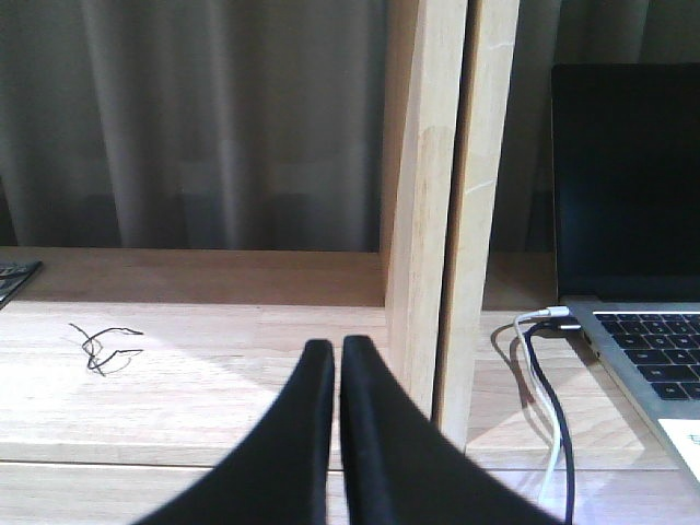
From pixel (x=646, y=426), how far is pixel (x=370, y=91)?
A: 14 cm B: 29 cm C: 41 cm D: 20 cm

C

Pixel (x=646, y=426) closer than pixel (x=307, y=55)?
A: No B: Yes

B

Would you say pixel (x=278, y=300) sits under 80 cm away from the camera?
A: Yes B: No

A

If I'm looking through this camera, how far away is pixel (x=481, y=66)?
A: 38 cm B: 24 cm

B

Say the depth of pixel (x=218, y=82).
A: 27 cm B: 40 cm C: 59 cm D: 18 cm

C

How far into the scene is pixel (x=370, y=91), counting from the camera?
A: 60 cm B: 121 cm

A

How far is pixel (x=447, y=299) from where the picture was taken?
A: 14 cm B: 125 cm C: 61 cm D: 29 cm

D

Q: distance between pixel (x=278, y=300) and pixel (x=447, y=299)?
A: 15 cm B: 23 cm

B

